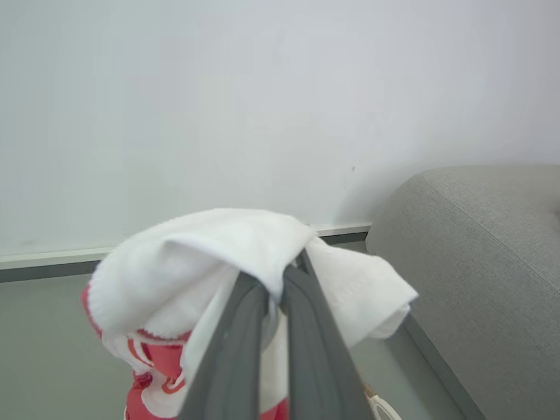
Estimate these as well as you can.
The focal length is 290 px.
[request] Let me know the depth of the seat at (483,244). Measure in cm. Tell me briefly.
[reply] Close to 43.5 cm.
[request] Could you figure out which of the surface at (207,122) and the surface at (532,368) is farther away? Tell me briefly.
[reply] The farther one is the surface at (207,122).
[request] Which has the larger depth value, the surface at (255,31) or the surface at (534,142)? Tell me briefly.
[reply] The surface at (534,142) lies farther out.
[request] What's the camera depth reading for the surface at (557,190) (cm)? Tell me briefly.
[reply] It's 52.7 cm away.
[request] How far back from the lens is the surface at (474,203) (cm)? Tell me briefly.
[reply] Maybe 47.8 cm.
[request] How far off is the surface at (392,53) from whoever took this picture (cm)? Tell me briefly.
[reply] 52.8 cm.
